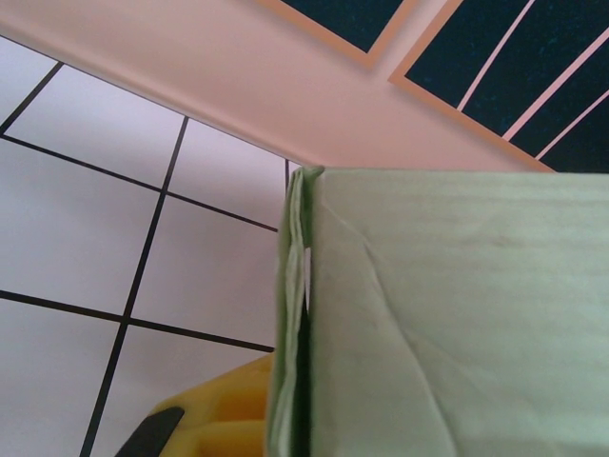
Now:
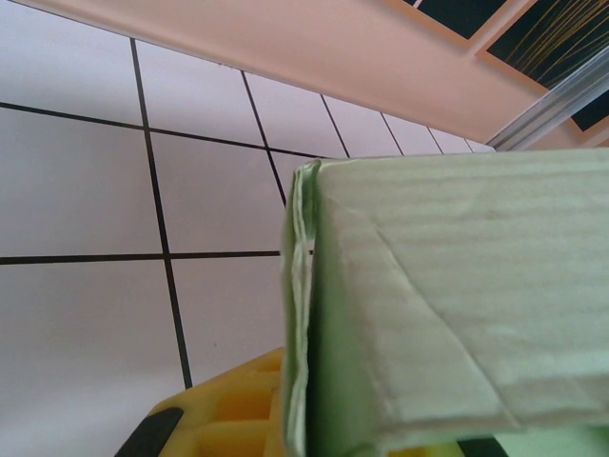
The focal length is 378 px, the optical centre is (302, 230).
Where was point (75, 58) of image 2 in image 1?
[245, 171]
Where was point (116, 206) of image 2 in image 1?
[257, 298]
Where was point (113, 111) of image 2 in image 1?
[266, 216]
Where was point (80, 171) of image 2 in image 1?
[235, 263]
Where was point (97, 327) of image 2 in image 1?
hidden
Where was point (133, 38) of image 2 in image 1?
[287, 159]
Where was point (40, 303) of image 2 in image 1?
[188, 374]
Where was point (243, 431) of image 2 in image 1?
on the gripper
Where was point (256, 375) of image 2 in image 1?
on the gripper
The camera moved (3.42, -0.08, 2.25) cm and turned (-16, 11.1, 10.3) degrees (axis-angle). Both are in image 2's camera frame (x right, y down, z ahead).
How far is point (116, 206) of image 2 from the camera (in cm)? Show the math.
In image 1: (257, 298)
Lens distortion: small
With the camera's turn undone = (257, 298) rotated by (16, -11.1, -10.3) degrees = (185, 206)
Shift in x = 185 - 116 = 69 px
Pixels from centre = 185 - 302 = -117 px
Depth = (focal length × move right - pixels from centre × move ahead) / shift = (378 × 3.42 - (-117) × 2.25) / 69 = (1292.76 - (-263.25)) / 69 = 1556.01 / 69 = 22.6 cm
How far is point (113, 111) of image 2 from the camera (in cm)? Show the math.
In image 1: (266, 216)
Lens distortion: small
With the camera's turn undone = (266, 216) rotated by (16, -11.1, -10.3) degrees = (174, 118)
Shift in x = 174 - 113 = 61 px
Pixels from centre = 174 - 302 = -128 px
Depth = (focal length × move right - pixels from centre × move ahead) / shift = (378 × 3.42 - (-128) × 2.25) / 61 = (1292.76 - (-288)) / 61 = 1580.76 / 61 = 25.9 cm
